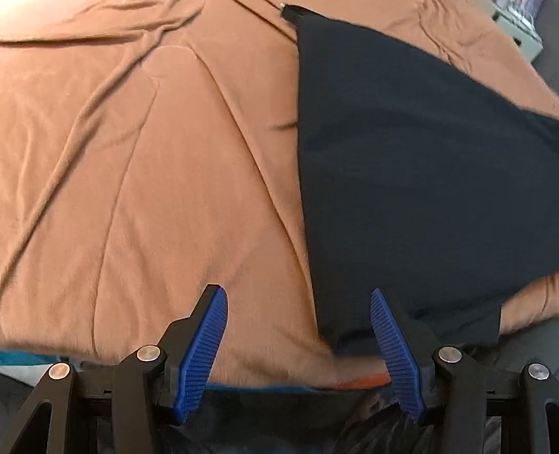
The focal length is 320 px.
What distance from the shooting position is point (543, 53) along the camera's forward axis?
3.513ft

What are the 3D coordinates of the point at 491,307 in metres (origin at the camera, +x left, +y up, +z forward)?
(-0.164, -0.066, 0.205)

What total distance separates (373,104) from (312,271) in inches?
6.09

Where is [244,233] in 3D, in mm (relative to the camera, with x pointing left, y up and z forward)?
(22, -4, 201)

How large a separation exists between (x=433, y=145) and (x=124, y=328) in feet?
0.889

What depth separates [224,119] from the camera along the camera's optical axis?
0.788 feet

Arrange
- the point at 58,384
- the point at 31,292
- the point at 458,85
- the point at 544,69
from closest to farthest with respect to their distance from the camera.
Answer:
the point at 58,384 → the point at 31,292 → the point at 458,85 → the point at 544,69

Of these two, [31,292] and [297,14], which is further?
[297,14]

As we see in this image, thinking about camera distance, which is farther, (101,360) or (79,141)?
(79,141)

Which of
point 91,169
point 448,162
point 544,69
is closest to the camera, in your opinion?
point 91,169

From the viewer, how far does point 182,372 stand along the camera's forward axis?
7.3 cm

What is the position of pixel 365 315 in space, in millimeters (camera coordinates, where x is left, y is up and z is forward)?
(-50, -53, 180)

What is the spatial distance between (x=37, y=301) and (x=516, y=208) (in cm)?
39.0

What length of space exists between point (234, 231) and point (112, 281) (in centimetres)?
8.2

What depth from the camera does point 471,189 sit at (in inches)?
9.51

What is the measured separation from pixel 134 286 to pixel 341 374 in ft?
0.444

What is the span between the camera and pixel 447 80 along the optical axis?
0.971 ft

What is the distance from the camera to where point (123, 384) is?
0.065 metres

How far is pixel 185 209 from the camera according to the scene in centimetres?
19.8

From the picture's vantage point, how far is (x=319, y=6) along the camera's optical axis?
37.8cm

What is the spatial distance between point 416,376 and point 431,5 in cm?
68.3

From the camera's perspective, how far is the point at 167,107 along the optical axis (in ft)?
0.762

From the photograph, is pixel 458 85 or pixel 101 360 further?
pixel 458 85
